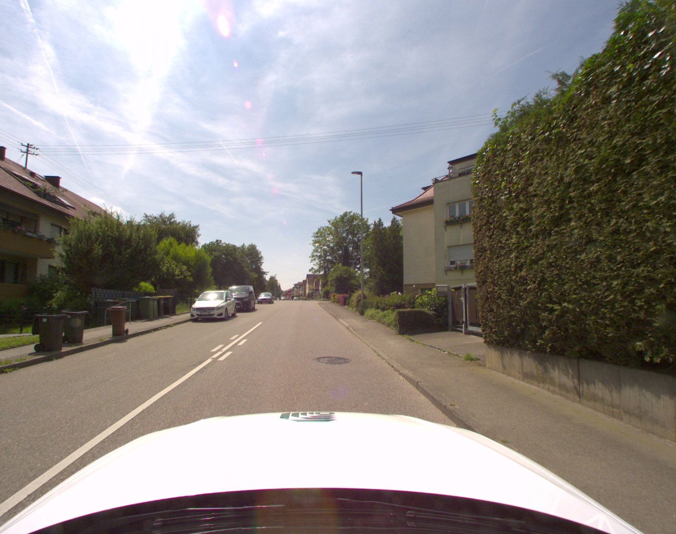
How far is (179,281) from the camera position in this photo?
27.2m

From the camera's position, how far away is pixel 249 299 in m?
23.8

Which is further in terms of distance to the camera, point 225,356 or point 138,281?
point 138,281

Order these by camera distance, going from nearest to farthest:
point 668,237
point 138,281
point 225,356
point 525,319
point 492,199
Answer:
point 668,237 < point 525,319 < point 492,199 < point 225,356 < point 138,281

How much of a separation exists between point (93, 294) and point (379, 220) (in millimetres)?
37141

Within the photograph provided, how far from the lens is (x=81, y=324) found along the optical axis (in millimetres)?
8861

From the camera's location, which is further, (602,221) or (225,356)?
(225,356)

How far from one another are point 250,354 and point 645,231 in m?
6.70

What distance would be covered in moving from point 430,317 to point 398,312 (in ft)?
3.75

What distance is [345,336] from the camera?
10776 mm

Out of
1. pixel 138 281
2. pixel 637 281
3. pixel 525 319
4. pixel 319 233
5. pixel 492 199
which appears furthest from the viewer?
pixel 319 233

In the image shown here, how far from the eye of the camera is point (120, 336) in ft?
32.6

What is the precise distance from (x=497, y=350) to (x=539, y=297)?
1.60m

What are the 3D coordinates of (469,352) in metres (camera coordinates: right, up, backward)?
(2.63, -1.74, -7.07)

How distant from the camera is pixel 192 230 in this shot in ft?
148

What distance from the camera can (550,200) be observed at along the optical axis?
4.20m

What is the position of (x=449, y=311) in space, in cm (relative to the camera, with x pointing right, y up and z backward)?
(359, -149, -1138)

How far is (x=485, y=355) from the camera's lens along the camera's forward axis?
608 cm

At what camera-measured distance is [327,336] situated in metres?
10.6

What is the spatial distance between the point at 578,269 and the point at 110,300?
16498 mm

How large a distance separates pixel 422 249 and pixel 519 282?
2279 cm

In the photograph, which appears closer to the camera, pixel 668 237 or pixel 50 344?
pixel 668 237

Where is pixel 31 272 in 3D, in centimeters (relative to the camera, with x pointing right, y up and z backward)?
(-1817, -28, -1798)
